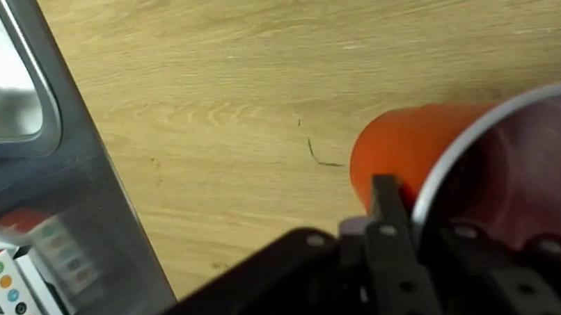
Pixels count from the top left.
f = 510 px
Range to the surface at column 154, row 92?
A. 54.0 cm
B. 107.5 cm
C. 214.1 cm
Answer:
A. 54.0 cm
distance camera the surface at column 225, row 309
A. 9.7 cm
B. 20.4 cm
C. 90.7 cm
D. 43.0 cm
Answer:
A. 9.7 cm
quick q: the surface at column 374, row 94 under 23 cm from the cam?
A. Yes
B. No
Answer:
B. No
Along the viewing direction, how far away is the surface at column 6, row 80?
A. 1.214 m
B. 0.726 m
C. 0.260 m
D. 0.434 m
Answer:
B. 0.726 m
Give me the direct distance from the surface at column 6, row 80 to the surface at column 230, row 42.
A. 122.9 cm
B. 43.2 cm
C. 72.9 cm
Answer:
B. 43.2 cm
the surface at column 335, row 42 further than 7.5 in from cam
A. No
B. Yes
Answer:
B. Yes
